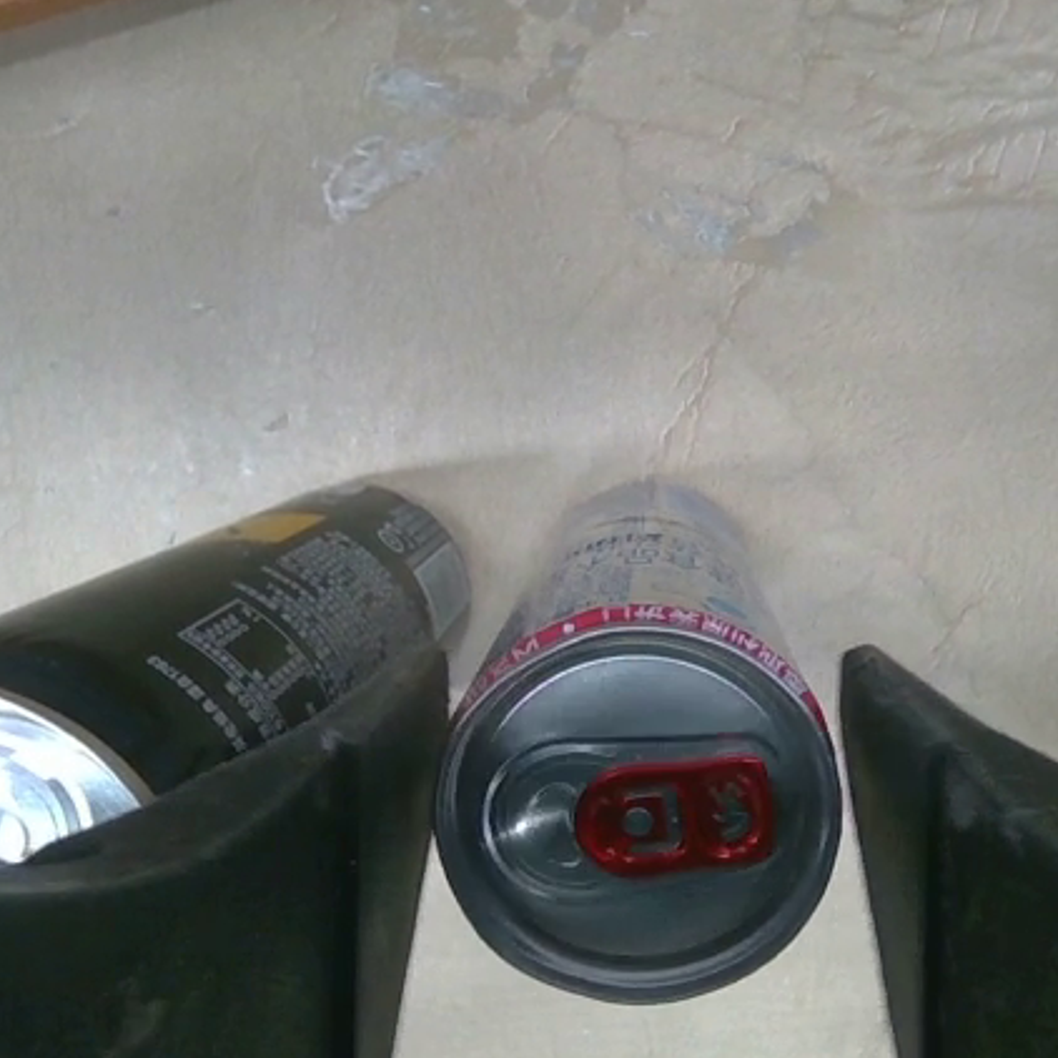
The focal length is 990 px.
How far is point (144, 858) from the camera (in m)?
0.07
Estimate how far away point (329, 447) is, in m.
0.25
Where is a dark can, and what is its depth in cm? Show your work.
Position in the image: (640, 803)
Endpoints: (439, 841), (800, 677)
Span in pixels = √((800 - 439)² + (841 - 677)²) = 397 px
Real span ≈ 5.0 cm
Distance = focal length · real span / span in pixels = 990 · 5.0 / 397 = 12.5 cm
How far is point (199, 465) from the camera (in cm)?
24.8
